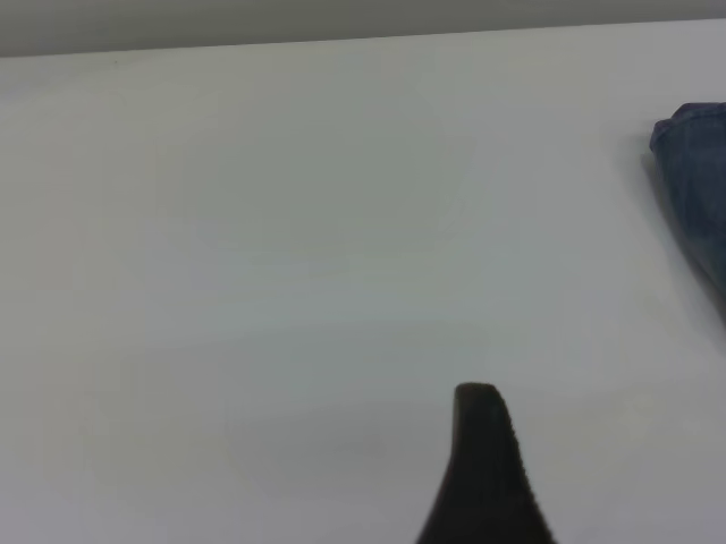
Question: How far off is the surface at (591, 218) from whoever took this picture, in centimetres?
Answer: 56.0

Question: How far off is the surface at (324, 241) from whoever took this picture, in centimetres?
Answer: 55.3

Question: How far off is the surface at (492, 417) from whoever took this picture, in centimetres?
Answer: 11.2

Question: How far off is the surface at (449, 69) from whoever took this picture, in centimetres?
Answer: 67.7

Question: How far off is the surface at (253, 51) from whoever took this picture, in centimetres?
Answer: 70.0

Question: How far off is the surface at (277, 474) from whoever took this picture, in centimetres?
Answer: 44.4

